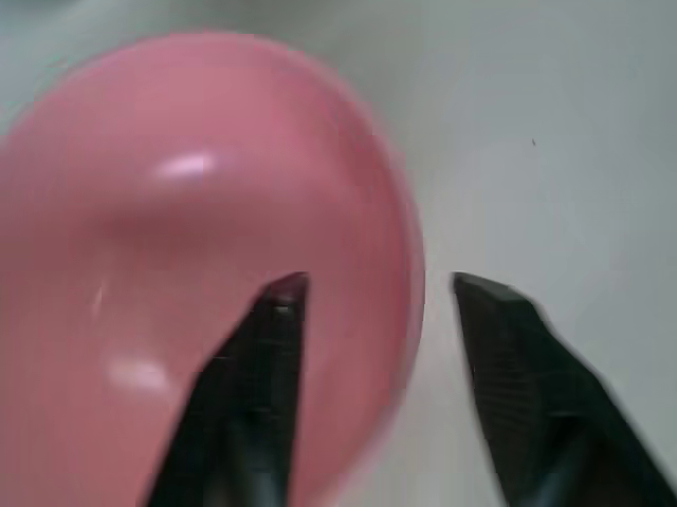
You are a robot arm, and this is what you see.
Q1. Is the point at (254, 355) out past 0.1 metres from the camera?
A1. Nope

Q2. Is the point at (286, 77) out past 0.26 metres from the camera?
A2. Nope

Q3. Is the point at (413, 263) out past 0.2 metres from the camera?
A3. Nope

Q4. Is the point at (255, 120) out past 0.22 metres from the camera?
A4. Nope

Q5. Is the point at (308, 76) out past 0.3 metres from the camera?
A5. Nope

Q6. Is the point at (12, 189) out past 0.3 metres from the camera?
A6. Nope

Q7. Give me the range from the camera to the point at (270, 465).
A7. 0.063 metres

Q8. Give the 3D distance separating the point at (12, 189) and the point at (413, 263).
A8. 0.113 metres

